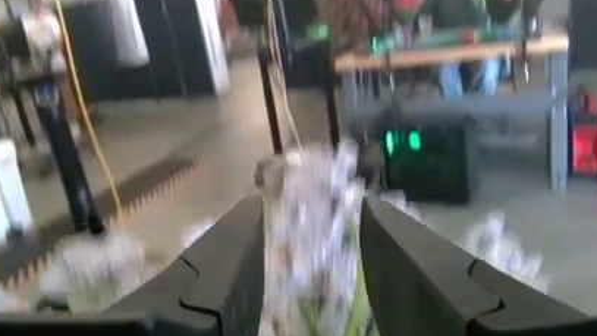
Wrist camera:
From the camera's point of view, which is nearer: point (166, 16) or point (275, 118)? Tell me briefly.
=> Closer: point (275, 118)
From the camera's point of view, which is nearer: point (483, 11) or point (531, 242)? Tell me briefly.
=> Closer: point (531, 242)
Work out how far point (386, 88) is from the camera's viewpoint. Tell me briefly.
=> Looks like 3.01 metres.
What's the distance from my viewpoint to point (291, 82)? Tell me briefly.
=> Its depth is about 3.10 metres.
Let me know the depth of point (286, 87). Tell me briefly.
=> Roughly 3.10 metres.
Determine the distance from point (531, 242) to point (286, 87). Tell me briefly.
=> I get 1.67 metres.
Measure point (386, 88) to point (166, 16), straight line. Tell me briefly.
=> It's about 3.48 metres.
